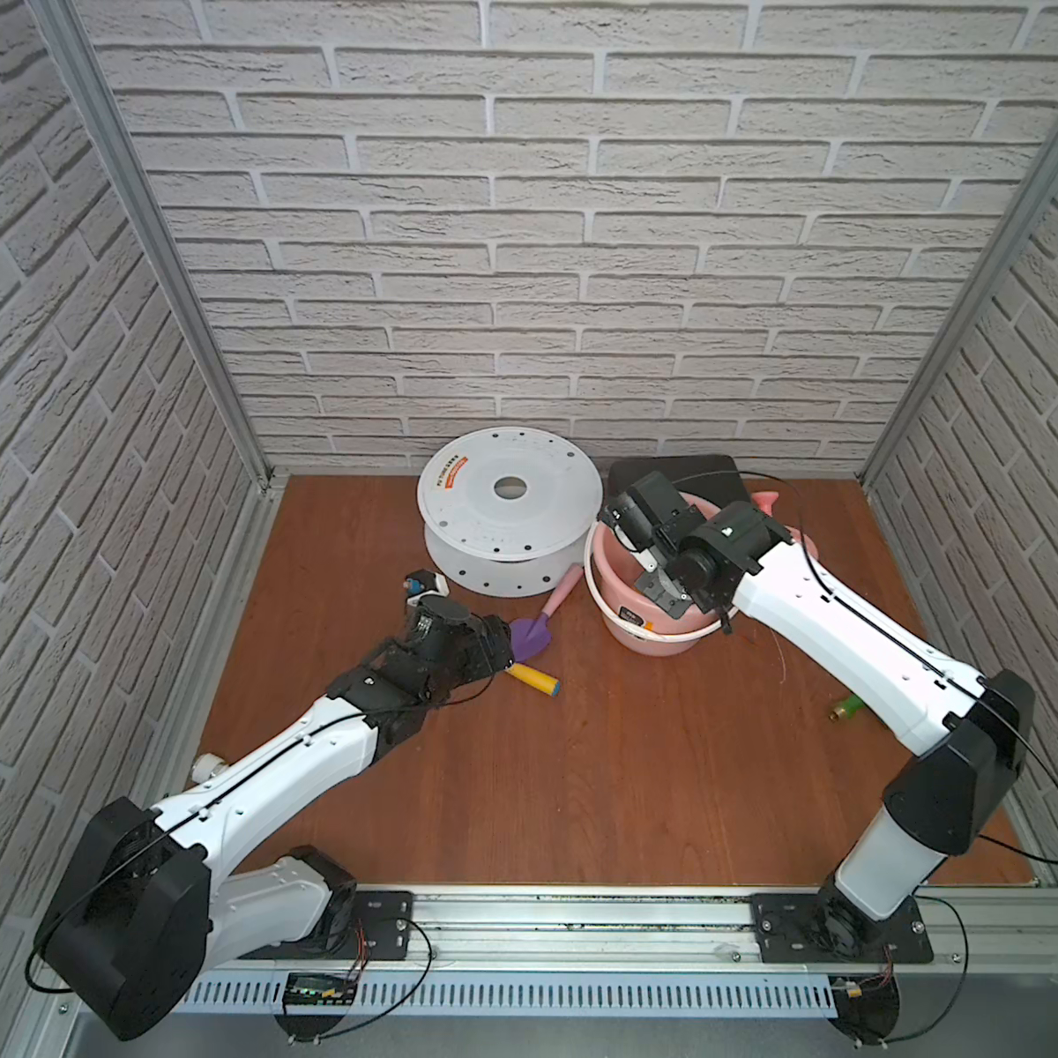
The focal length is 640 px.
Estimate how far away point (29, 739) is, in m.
0.698
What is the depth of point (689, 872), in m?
0.799
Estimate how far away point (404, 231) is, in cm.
90.8
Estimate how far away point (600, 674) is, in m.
0.967
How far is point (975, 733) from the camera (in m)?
0.439
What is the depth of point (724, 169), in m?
0.843
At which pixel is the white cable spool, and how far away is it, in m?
(504, 513), 1.046 m
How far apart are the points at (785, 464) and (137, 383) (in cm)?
110.6
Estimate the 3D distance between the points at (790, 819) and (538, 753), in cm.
34.3
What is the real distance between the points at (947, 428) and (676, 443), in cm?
44.0
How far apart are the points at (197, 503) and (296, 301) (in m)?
0.363
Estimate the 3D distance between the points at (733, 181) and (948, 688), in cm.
70.7
